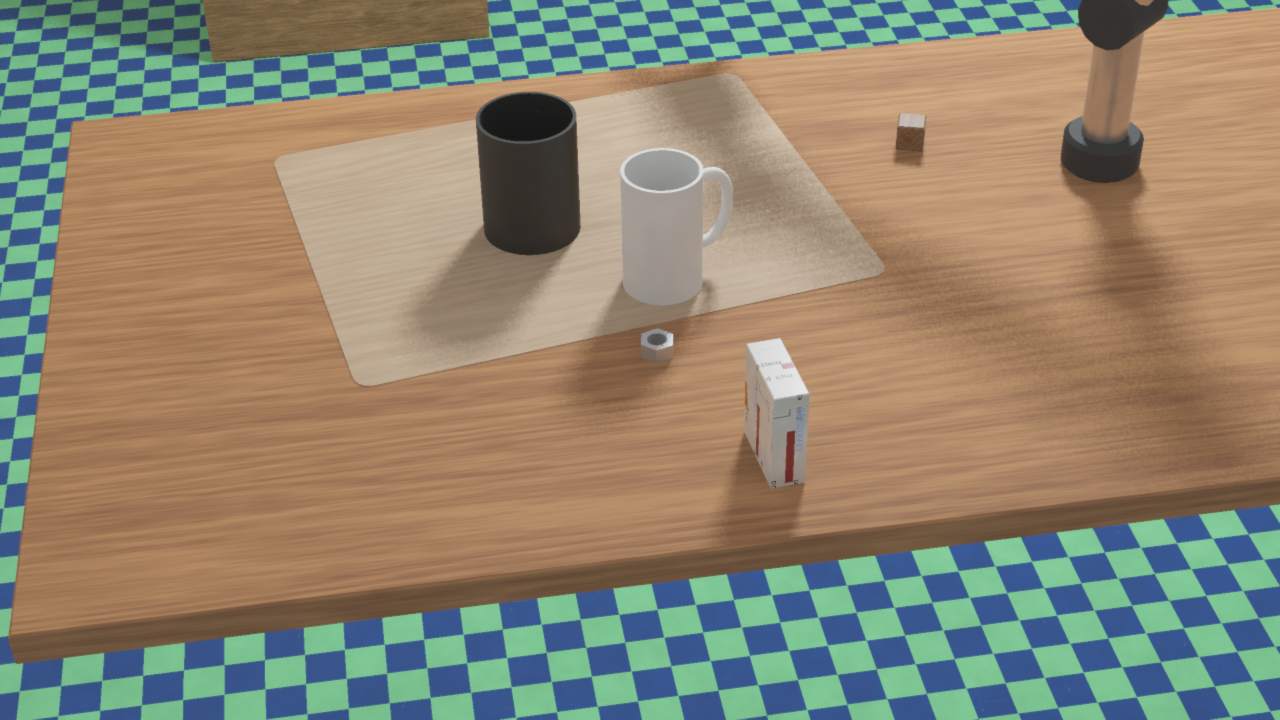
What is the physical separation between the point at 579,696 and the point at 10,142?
1772 mm

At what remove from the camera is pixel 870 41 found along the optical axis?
3921 millimetres

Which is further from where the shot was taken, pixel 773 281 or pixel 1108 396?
pixel 773 281

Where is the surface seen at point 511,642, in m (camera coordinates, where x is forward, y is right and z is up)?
(2.631, -0.172, -0.379)

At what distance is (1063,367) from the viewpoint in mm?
1577

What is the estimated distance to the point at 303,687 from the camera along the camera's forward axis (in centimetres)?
257.2

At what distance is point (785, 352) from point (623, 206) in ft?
0.766

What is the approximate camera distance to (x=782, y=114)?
189.4 centimetres

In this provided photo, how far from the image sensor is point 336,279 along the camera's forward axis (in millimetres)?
1686

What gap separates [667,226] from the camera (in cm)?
160.1

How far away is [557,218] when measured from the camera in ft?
5.564

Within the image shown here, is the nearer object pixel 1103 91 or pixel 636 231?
pixel 636 231

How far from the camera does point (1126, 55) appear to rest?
172.3cm

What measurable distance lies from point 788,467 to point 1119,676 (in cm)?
127.0

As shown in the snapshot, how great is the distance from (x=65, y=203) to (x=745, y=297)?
0.633 metres

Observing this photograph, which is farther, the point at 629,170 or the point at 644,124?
the point at 644,124

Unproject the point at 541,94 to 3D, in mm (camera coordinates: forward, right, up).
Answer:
(1704, -86, 231)
